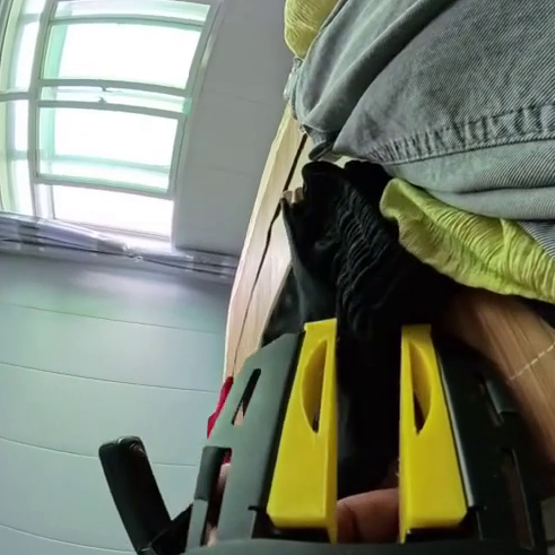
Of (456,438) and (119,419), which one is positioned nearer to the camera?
(456,438)

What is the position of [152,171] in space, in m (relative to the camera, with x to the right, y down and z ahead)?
(-1.061, -0.881, 2.555)

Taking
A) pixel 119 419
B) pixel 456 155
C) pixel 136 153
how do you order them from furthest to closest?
pixel 136 153, pixel 119 419, pixel 456 155

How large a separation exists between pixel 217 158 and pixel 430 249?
96.37 inches

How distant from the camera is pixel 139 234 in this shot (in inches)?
115.95

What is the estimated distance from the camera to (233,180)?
2459 millimetres

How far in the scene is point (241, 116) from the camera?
2145 millimetres

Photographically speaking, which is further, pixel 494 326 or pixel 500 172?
pixel 494 326

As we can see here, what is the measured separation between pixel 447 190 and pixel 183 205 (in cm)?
272.1

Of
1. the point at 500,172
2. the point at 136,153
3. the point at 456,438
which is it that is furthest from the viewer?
the point at 136,153

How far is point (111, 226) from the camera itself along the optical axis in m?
2.86

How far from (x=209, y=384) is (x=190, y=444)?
0.49m

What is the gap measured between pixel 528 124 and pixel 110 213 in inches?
127.72

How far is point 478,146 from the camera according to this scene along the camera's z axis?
9.0 centimetres

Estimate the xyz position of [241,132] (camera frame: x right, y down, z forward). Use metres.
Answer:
(-0.300, -1.027, 2.217)

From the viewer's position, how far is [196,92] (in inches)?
80.91

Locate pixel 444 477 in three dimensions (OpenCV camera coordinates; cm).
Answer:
(3.5, 4.4, 5.3)

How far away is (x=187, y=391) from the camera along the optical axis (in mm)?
2228

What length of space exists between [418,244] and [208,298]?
2.91 m

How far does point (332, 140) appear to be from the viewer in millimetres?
220

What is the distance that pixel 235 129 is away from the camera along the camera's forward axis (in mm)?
2205

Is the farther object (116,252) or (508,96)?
(116,252)

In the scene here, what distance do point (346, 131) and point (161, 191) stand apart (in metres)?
2.75
